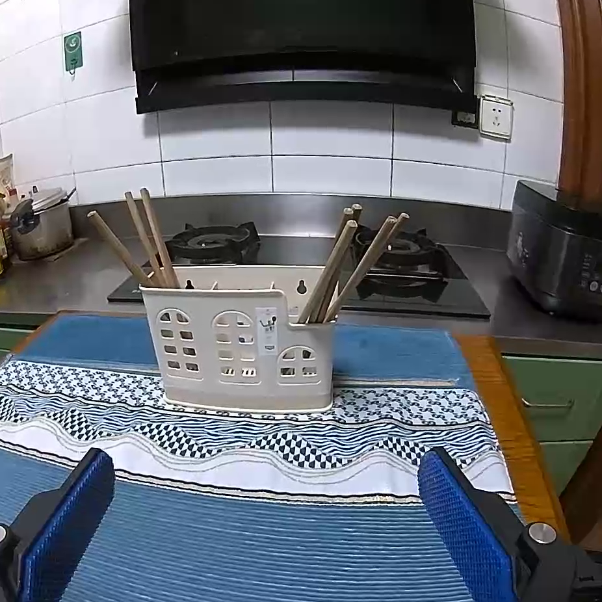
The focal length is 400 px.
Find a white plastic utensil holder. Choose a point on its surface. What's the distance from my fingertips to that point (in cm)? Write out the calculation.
Where the fingertips would meet: at (266, 452), depth: about 12.9 cm
White plastic utensil holder: at (242, 349), depth: about 39.5 cm
Ahead = object depth - fingertip depth = 39.5 - 12.9 = 26.6 cm
Right of the fingertips: about -2.1 cm
Down from the fingertips: about -2.9 cm
Total distance = sqrt(ahead^2 + right^2 + down^2) = sqrt(26.6^2 + (-2.1)^2 + (-2.9)^2) = 26.8 cm
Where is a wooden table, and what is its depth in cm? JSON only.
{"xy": [493, 394], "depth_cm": 43.7}
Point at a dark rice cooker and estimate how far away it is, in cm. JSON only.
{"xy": [574, 251], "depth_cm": 55.5}
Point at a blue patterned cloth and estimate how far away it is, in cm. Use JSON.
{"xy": [265, 537], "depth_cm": 29.5}
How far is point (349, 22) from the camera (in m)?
0.713
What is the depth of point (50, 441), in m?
0.395
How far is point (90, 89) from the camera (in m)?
0.970
